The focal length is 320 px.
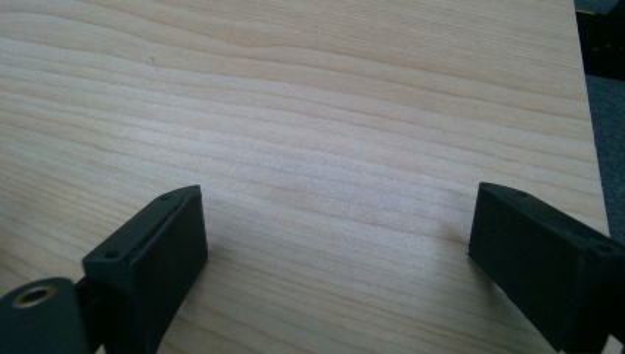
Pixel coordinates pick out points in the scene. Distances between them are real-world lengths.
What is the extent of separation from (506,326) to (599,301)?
6.7cm

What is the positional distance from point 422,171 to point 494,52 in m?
0.093

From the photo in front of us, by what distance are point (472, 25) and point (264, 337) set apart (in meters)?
0.204

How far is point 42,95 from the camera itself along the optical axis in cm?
17.5

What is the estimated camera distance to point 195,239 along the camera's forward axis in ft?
0.304

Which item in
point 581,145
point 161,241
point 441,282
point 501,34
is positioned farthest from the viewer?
point 501,34

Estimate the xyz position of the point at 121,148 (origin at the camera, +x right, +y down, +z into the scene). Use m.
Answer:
(-0.095, -0.014, 0.159)

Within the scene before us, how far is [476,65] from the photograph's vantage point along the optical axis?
179 millimetres

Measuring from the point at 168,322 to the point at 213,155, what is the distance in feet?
0.301

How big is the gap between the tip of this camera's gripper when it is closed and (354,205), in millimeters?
34

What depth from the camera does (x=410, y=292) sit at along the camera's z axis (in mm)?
128

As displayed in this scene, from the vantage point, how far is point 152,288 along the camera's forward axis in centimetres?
7.0

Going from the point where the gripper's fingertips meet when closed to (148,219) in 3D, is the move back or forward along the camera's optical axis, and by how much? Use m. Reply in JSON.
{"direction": "back", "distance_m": 0.035}

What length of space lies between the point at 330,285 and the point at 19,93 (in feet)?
0.647

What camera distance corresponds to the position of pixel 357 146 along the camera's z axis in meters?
0.157

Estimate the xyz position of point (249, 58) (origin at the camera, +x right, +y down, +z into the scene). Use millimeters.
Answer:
(-36, -68, 184)

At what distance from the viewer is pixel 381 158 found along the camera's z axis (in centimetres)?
15.4

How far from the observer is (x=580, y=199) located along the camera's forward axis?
14.3 centimetres

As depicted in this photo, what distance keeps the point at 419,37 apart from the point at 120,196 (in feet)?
0.600

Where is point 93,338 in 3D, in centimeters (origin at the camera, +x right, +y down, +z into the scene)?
(-4.2, 3.1, 6.2)

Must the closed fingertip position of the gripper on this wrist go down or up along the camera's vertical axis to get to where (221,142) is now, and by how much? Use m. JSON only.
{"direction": "up", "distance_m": 0.024}

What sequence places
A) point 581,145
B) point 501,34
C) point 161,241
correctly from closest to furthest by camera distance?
point 161,241 < point 581,145 < point 501,34

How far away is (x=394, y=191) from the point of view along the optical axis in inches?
5.79

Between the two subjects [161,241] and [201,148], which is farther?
[201,148]

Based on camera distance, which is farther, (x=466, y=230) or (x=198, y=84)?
(x=198, y=84)

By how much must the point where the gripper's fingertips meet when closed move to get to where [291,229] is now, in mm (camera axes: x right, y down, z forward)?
(-18, 16, 28)

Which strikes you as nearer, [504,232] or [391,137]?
[504,232]
